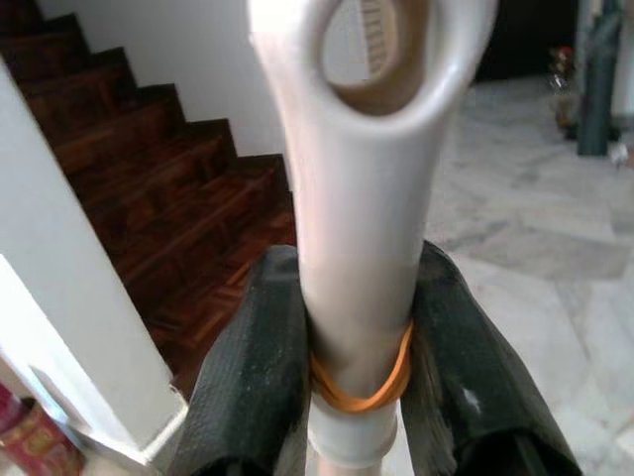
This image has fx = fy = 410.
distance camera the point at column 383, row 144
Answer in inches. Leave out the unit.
2.8
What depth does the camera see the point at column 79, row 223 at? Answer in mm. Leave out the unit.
717
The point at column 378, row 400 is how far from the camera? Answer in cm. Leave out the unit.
7.0
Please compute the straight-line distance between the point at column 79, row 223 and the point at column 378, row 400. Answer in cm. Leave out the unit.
78.6
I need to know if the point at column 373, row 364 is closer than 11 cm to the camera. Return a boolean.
true
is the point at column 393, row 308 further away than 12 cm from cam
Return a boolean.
false
